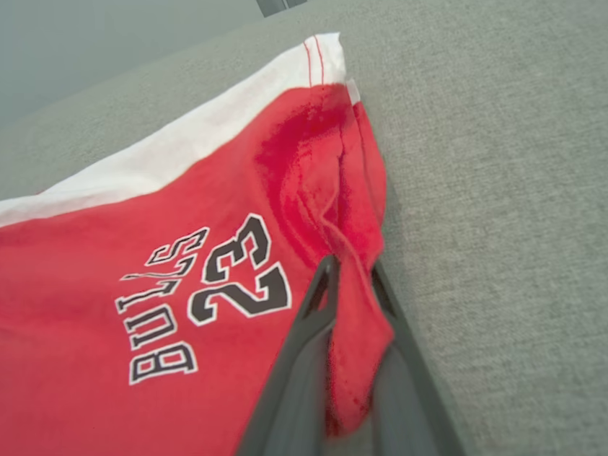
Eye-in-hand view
Query: depth of the leg hem near (353,352)
Report lengths in centimetres. Return JSON.
Result: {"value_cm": 7.1}
Query: depth of the spot at (198,94)
Report lengths in centimetres. Return JSON.
Result: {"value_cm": 24.8}
Query: depth of the spot at (39,327)
Report lengths in centimetres. Return JSON.
Result: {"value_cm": 14.1}
